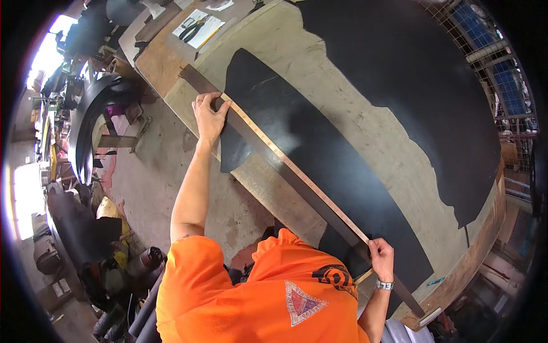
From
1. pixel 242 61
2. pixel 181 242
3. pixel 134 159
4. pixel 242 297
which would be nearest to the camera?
pixel 242 297

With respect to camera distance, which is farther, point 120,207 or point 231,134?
point 120,207

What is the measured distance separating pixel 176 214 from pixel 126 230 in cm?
208.0

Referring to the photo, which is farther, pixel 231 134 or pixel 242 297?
pixel 231 134

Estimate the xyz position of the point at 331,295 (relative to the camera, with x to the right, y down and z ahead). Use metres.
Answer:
(0.092, 0.194, 0.232)

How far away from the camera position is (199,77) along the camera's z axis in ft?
1.484

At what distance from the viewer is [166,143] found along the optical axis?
1387mm

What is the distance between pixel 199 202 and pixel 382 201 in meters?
0.507

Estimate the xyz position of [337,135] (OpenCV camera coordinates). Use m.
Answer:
(0.167, -0.116, 0.451)

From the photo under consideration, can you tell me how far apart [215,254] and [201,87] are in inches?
18.49

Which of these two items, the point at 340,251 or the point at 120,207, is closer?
the point at 340,251

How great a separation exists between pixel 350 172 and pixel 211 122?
393mm

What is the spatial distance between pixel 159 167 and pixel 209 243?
5.068 feet

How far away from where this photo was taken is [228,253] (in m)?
1.454

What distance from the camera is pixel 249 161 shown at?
0.477m

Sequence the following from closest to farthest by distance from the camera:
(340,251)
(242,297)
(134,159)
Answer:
(242,297)
(340,251)
(134,159)

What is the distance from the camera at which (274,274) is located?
322 millimetres

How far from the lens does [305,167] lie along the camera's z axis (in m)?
0.466

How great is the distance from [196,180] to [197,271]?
0.225 meters

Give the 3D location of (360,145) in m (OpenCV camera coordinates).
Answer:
(0.238, -0.091, 0.448)

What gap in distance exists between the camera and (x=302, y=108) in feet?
1.466

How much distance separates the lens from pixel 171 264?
0.209 m

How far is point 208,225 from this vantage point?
1441mm
